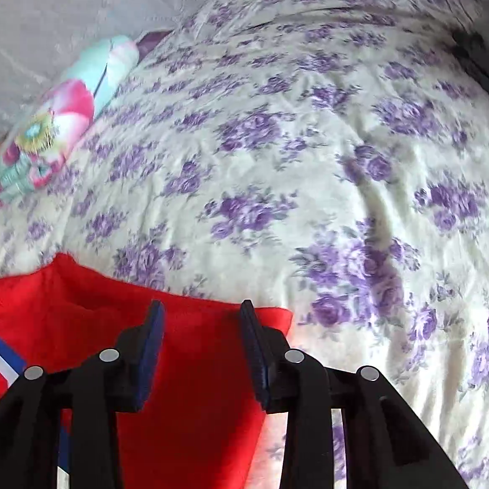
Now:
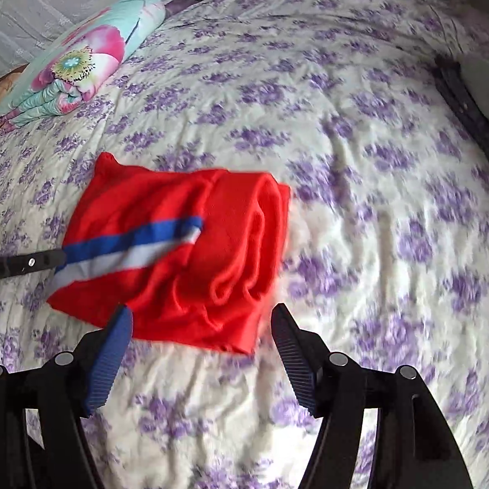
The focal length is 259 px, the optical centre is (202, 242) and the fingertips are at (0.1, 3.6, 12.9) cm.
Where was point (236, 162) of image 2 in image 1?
[214, 260]
